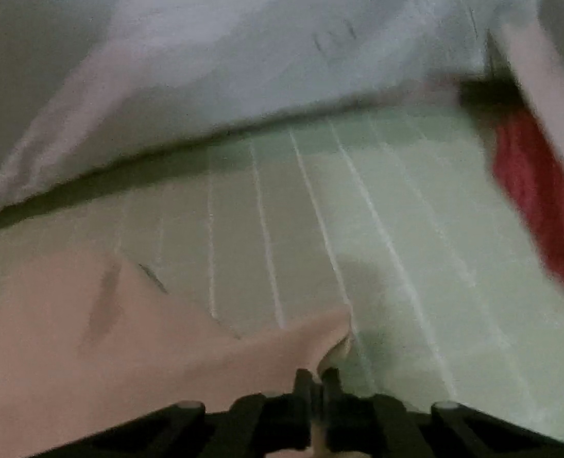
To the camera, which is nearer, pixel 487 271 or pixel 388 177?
pixel 487 271

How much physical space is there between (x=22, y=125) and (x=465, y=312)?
0.384 m

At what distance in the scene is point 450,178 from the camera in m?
0.346

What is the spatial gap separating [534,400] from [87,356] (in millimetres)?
296

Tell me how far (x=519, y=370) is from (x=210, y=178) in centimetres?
33.6

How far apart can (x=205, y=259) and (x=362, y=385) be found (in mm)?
163

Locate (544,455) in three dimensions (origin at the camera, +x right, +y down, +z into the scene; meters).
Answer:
(0.049, 0.041, 0.050)

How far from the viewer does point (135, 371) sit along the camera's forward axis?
20.8 centimetres

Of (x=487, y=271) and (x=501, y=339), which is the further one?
(x=487, y=271)

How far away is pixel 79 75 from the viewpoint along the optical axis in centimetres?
26.1

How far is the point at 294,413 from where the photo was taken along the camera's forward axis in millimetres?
88

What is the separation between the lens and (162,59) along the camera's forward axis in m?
0.265

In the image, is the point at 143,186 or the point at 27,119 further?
the point at 143,186

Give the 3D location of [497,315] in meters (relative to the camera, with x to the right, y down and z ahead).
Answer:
(0.141, 0.054, 0.218)

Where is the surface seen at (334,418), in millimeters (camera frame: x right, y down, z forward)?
(12, 47, 86)

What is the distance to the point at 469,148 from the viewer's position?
388 millimetres

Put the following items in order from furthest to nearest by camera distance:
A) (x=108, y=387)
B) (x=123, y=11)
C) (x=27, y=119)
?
(x=27, y=119) > (x=123, y=11) > (x=108, y=387)

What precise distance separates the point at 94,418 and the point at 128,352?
0.188 ft

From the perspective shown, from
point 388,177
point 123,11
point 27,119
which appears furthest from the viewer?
point 388,177

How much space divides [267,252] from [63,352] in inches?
7.08

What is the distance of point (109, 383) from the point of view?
204 mm

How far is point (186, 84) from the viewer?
0.918ft

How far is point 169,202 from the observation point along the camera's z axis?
1.250ft
